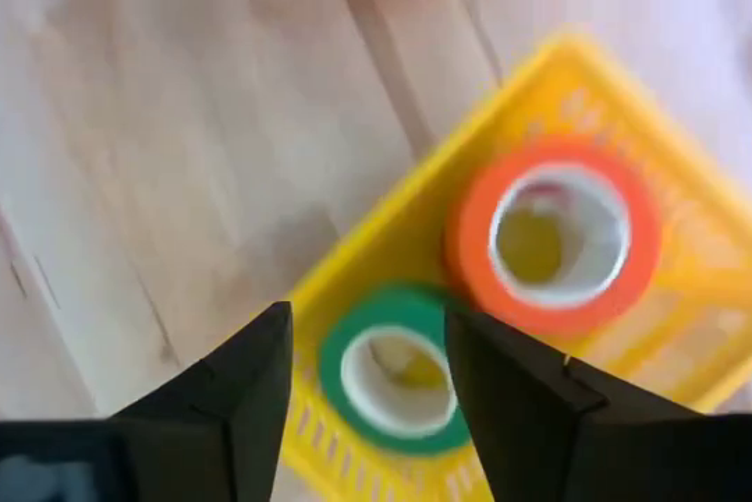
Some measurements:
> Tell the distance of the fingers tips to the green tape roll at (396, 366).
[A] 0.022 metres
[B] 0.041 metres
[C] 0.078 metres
C
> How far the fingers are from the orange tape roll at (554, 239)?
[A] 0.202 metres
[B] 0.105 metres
B
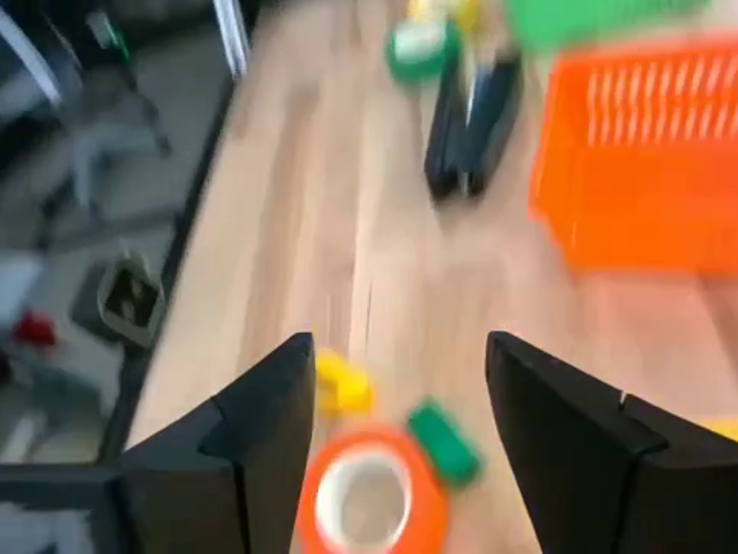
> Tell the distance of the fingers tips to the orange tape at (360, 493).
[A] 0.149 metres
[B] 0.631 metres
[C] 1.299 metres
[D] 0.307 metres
A
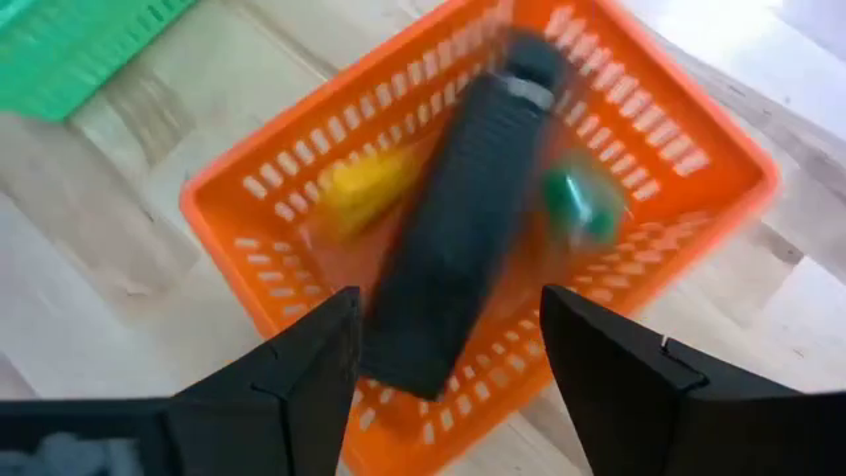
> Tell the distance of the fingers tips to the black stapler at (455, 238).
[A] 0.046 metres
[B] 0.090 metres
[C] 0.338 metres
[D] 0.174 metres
A
